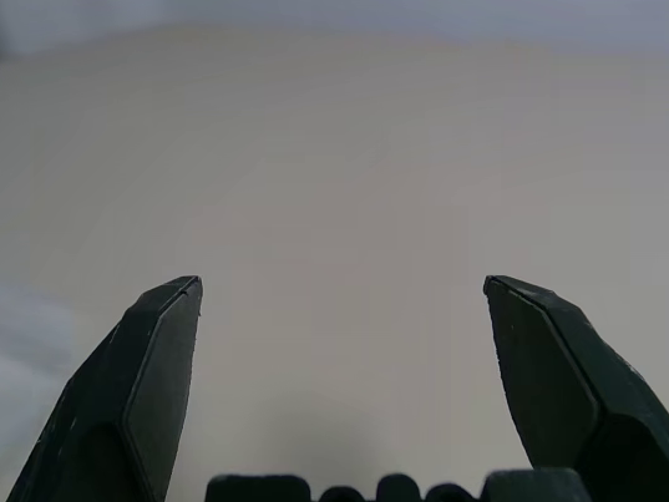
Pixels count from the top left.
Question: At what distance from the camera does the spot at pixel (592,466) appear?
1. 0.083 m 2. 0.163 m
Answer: 1

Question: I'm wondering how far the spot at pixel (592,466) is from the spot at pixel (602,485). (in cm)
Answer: 0.3 cm

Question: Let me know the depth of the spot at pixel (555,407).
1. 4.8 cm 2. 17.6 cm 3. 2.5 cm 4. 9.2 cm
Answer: 4

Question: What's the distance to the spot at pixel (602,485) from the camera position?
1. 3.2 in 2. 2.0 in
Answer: 1

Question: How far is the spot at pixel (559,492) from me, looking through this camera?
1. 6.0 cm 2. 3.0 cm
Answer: 1

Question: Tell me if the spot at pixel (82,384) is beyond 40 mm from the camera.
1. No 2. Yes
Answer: 2

